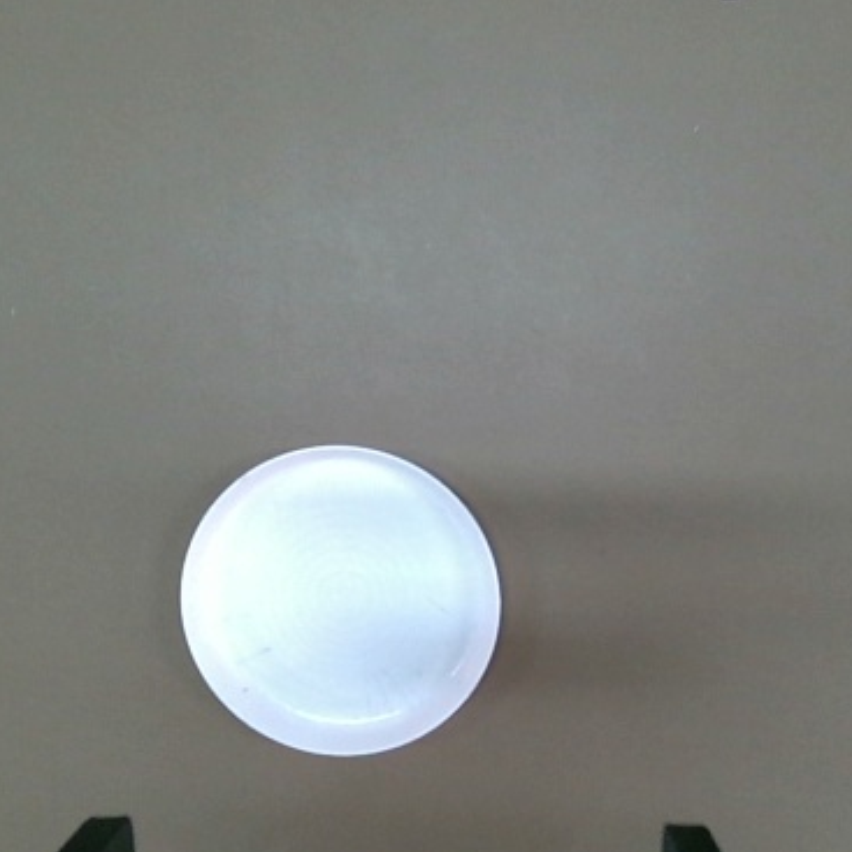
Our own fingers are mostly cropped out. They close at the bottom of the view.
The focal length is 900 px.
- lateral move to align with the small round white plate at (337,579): 6.2 centimetres to the left
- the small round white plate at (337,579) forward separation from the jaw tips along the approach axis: 37.3 centimetres
